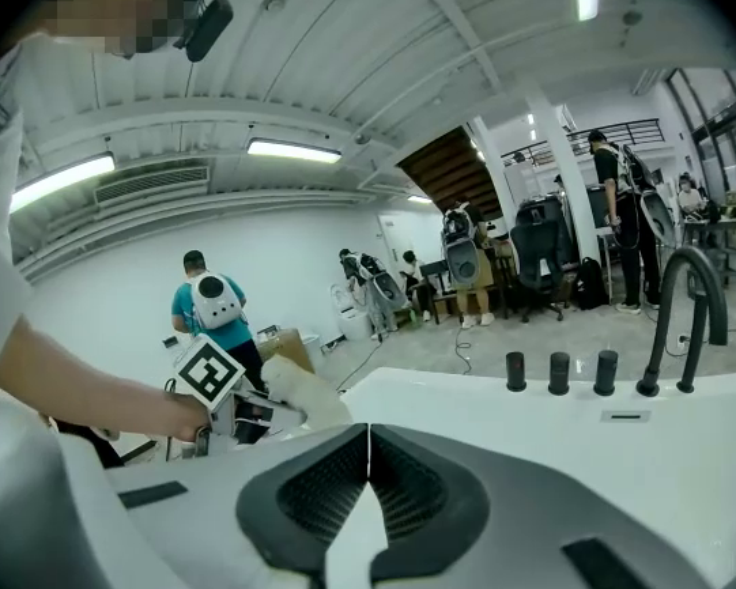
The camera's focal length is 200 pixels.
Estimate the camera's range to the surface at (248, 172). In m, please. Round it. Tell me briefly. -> Looks like 2.4 metres.
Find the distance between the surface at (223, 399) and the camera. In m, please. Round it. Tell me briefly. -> It's roughly 0.2 metres from the lens.
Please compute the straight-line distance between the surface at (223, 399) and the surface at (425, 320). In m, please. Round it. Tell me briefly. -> Roughly 3.1 metres in a straight line.
